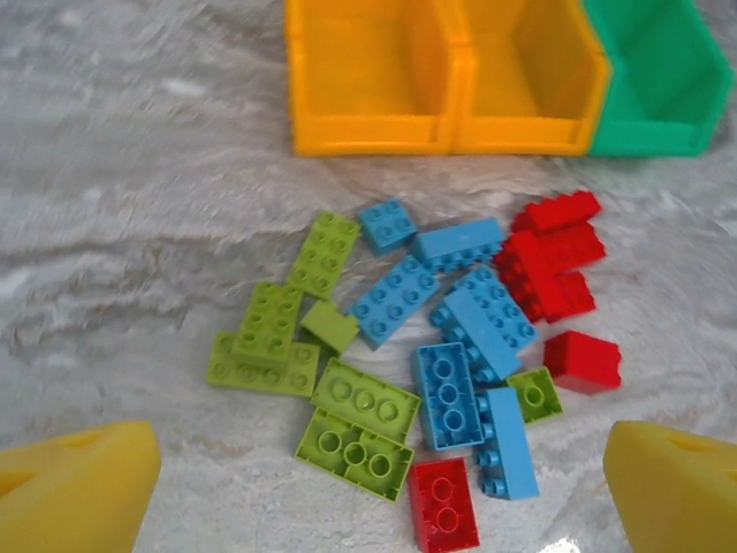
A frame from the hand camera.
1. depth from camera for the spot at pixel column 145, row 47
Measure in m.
0.368 m
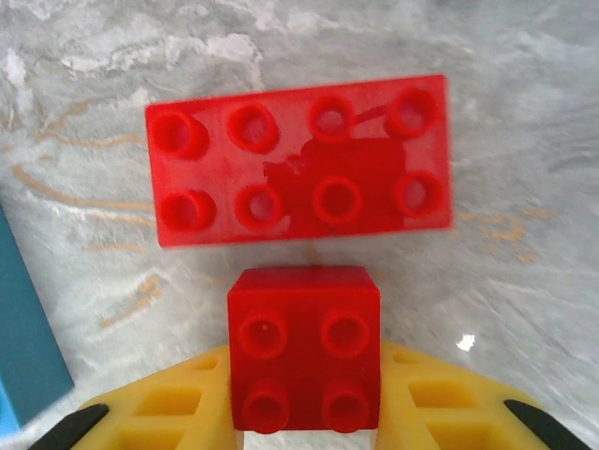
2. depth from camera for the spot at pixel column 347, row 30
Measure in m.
0.091 m
